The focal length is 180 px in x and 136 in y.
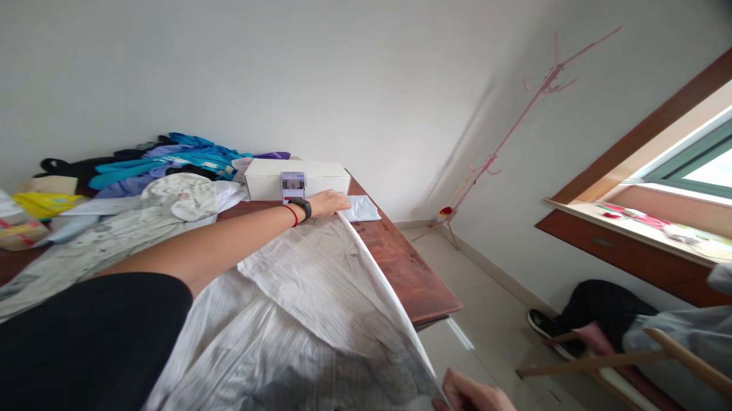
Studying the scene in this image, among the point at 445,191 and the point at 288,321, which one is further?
the point at 445,191

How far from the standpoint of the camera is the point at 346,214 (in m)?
0.571

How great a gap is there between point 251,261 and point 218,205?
0.267m

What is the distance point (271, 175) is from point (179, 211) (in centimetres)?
25.4

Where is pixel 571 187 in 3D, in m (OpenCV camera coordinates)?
(1.094, -0.129, 1.032)

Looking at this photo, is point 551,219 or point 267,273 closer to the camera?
point 267,273

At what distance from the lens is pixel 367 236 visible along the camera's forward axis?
52.7 centimetres

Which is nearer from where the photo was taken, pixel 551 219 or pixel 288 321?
pixel 288 321

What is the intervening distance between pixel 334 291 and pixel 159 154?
849 mm

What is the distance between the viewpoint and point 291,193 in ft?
1.865

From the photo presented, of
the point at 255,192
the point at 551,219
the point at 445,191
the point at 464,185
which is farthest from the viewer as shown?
the point at 445,191

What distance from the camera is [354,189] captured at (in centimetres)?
81.0

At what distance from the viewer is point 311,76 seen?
991 millimetres

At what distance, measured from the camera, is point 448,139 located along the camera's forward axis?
120.9 cm

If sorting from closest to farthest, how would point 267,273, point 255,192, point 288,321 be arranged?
point 288,321 → point 267,273 → point 255,192

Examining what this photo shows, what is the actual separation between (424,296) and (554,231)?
1183 millimetres

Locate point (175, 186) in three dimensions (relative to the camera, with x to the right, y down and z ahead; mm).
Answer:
(-570, -77, 502)

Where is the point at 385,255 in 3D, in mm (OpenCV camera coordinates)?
(49, 170, 471)

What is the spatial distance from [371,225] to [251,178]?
0.428m

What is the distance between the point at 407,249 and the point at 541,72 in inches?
56.24

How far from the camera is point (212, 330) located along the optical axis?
26.2 cm

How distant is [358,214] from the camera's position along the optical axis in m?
0.583

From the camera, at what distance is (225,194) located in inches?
20.81
